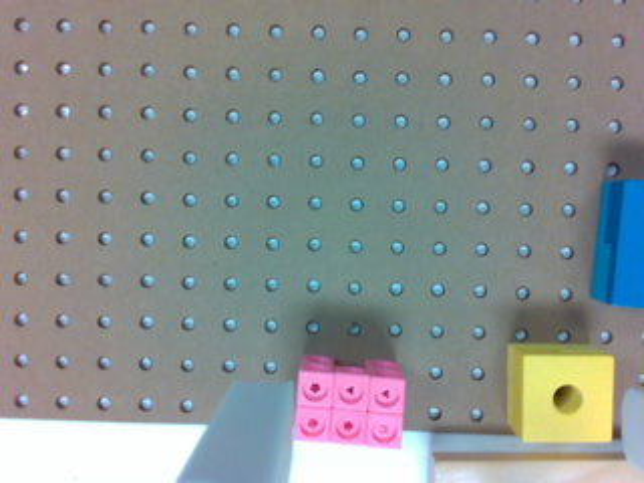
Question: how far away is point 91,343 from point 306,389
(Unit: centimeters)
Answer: 14

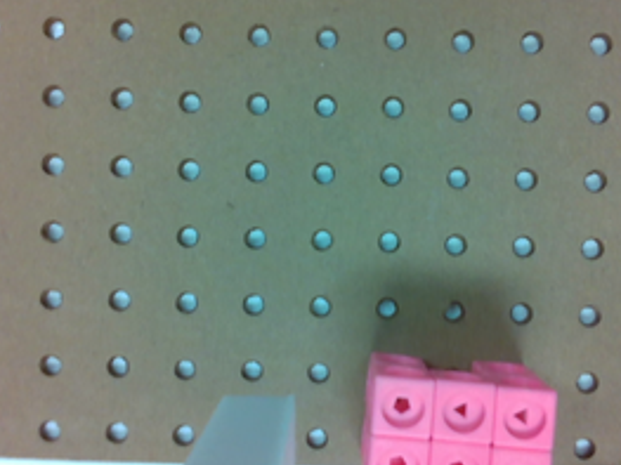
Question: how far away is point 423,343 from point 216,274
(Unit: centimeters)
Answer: 8

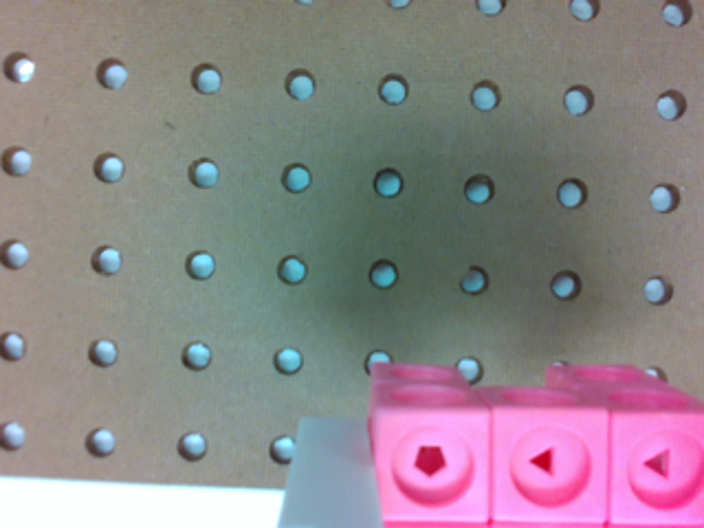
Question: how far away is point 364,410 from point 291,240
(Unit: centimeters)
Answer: 5

